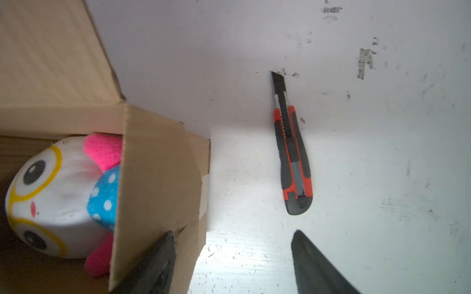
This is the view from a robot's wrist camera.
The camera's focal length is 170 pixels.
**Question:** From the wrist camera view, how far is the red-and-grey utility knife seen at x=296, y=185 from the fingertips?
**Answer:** 15.6 cm

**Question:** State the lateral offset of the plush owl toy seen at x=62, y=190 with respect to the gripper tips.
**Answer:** left 15.3 cm

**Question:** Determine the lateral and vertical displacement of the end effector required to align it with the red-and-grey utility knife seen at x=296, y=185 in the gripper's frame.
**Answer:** right 8.7 cm, down 6.0 cm

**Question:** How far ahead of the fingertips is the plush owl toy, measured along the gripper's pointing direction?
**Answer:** 5.5 cm

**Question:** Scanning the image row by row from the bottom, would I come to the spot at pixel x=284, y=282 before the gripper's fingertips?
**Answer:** yes

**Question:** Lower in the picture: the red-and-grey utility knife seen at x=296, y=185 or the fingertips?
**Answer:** the fingertips

